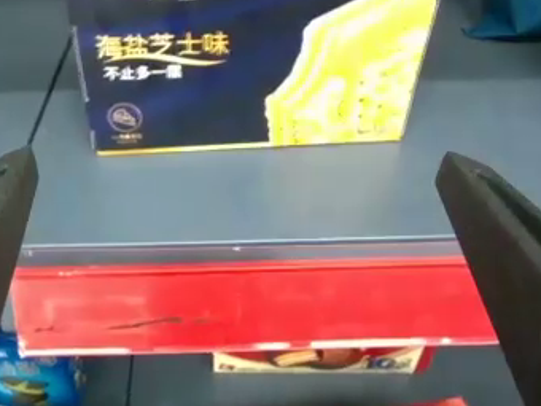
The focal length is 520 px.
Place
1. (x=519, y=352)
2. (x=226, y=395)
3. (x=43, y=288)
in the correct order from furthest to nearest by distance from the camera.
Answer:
(x=226, y=395)
(x=43, y=288)
(x=519, y=352)

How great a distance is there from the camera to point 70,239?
0.209 m

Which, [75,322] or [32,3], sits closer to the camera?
[75,322]

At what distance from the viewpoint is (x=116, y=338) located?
0.702 ft

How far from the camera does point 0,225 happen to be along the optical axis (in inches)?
3.74

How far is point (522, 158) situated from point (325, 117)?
0.324ft

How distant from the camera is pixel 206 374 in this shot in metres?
0.598

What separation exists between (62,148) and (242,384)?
418mm

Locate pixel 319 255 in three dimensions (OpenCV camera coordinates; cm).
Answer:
(1.9, 2.1, 21.7)

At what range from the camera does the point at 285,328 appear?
224 millimetres

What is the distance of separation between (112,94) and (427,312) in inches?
6.52

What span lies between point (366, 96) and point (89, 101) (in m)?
0.130

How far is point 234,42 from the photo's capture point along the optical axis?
22.2 cm

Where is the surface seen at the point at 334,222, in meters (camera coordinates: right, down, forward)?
(0.026, 0.008, 0.227)

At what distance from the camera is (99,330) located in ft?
0.693

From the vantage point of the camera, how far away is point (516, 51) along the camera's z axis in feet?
1.162

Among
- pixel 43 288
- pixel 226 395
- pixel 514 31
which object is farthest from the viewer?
pixel 226 395

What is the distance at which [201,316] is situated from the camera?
21.6 centimetres

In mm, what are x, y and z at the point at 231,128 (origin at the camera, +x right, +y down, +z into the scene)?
(-19, -36, 250)

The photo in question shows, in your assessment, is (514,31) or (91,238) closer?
(91,238)

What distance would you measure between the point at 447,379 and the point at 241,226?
490 mm

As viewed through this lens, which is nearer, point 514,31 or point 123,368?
point 514,31

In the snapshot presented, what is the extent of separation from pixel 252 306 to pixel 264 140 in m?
0.084
